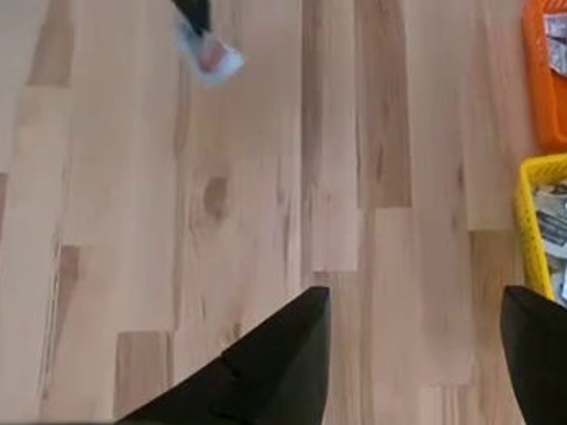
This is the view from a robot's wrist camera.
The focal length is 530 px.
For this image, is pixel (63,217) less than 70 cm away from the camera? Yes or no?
yes
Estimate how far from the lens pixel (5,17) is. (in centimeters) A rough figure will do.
47
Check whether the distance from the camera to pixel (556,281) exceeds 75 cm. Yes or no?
no
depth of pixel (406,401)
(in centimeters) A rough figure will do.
39
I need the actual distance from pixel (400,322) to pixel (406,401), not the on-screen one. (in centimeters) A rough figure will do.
6
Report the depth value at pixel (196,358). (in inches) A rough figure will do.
16
